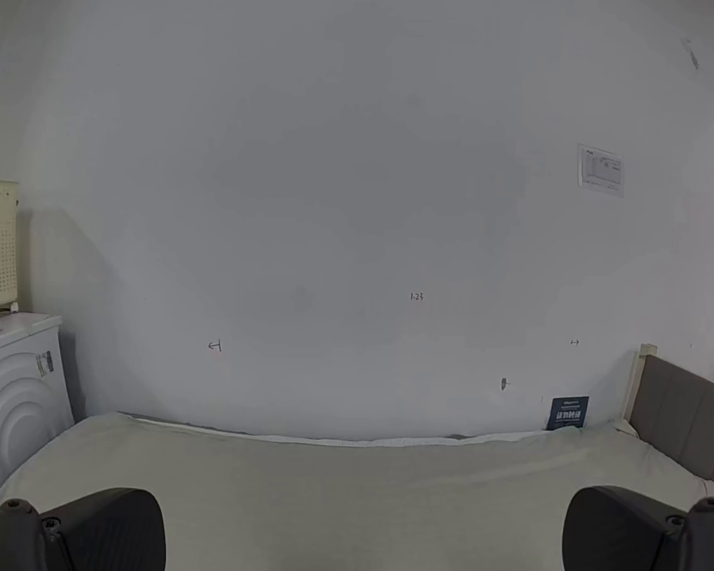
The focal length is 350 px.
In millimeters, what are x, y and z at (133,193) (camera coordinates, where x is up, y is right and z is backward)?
(332, -770, -1056)

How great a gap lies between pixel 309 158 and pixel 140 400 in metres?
1.057

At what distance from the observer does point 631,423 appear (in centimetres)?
102.8

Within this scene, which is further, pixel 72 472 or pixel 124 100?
pixel 124 100

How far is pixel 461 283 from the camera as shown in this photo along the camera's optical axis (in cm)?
109.2

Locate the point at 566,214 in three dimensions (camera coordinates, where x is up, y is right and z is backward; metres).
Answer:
(0.258, 0.713, -1.072)

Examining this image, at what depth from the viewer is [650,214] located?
42.07 inches

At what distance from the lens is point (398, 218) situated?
3.511 feet

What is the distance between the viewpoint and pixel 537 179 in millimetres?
1061

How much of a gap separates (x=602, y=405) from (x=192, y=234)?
1.646 m

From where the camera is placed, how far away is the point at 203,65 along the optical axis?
1011 mm

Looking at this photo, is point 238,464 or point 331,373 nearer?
point 238,464

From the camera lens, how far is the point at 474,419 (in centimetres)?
113.6

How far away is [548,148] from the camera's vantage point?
3.442 feet

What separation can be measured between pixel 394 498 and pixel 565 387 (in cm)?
79.7

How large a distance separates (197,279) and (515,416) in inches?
47.25

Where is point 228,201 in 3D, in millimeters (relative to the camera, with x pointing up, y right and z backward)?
(271, -403, -1062)

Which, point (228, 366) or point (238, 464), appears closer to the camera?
point (238, 464)

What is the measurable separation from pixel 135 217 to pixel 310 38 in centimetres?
83.9

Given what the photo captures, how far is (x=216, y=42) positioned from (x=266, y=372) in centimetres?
116.0

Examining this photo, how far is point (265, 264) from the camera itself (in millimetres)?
1082
